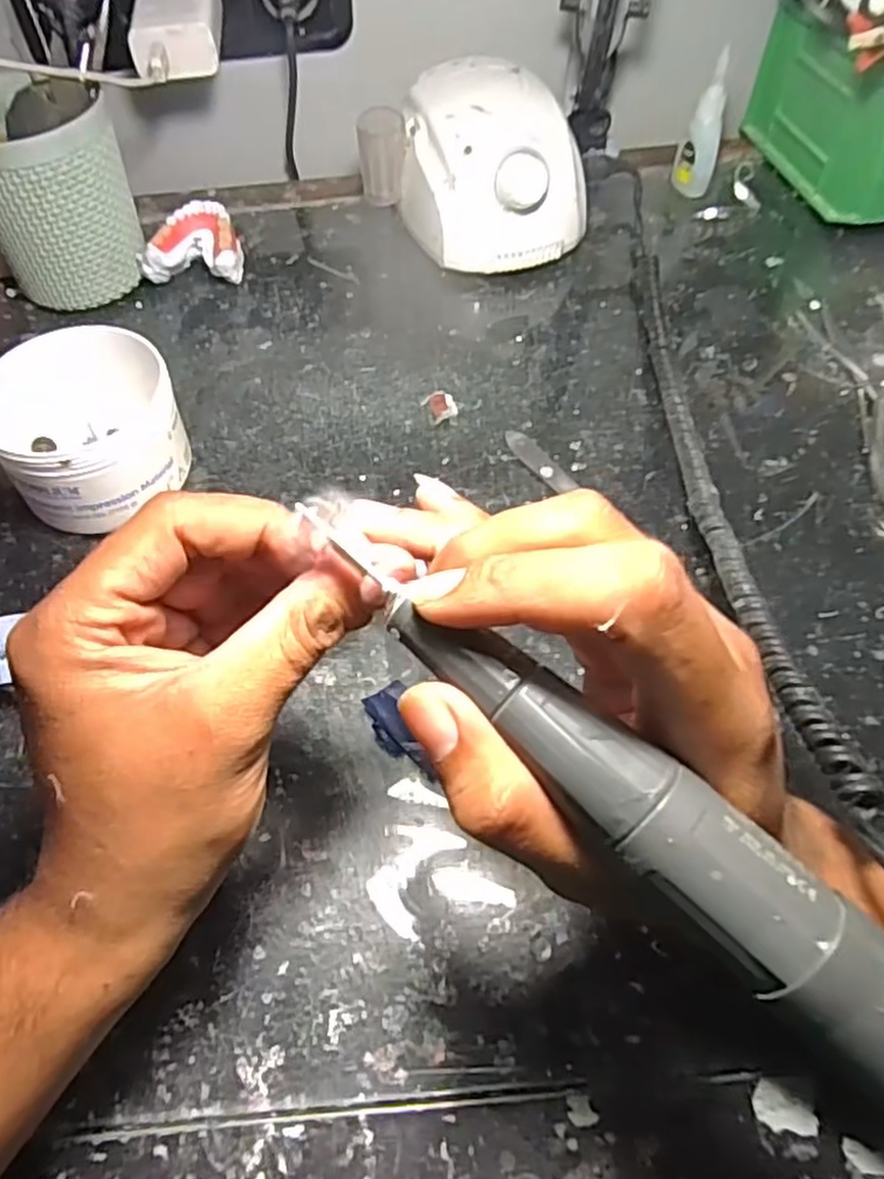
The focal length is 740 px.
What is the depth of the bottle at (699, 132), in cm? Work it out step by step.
Endpoints: (727, 46), (686, 199)
Real size ~ 10.7 cm
Size in the image = sqrt((727 - 686)**2 + (199 - 46)**2) = 158 px
Distance from the camera = focal length * real size / size in the image = 740 * 10.7 / 158 = 50.1 cm
